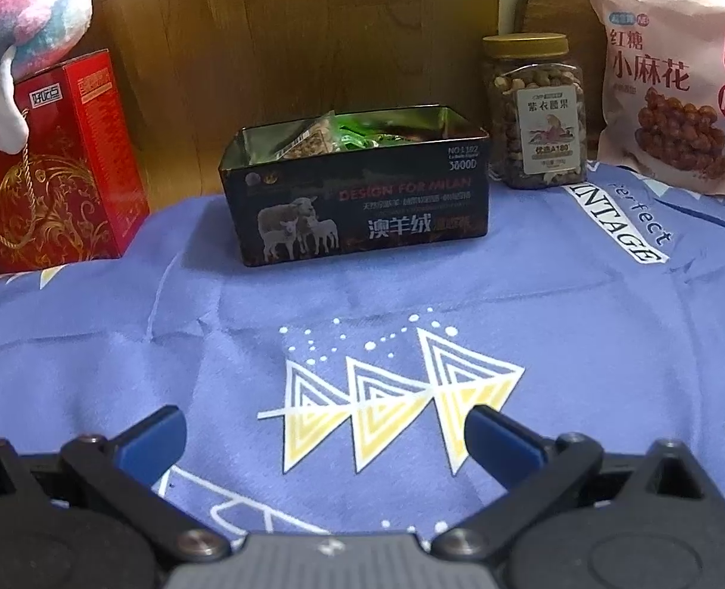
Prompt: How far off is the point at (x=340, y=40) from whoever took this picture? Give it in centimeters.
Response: roughly 39.8 cm

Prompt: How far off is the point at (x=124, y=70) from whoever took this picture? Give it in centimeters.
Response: roughly 37.8 cm

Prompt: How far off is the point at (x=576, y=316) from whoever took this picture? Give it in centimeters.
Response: roughly 26.2 cm

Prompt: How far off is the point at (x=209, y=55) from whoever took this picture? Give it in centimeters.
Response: roughly 38.8 cm

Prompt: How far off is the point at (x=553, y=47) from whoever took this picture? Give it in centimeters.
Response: roughly 34.1 cm

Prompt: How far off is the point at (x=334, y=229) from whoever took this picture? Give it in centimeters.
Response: roughly 33.0 cm

